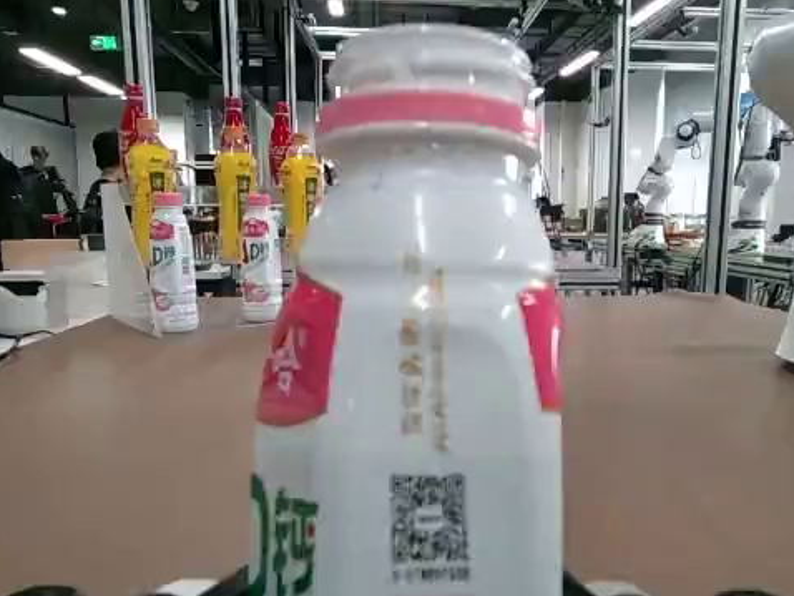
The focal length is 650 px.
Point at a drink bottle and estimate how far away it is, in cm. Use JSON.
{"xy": [407, 468], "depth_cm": 9.8}
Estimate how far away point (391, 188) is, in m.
0.103
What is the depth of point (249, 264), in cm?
100.8
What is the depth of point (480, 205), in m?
0.105
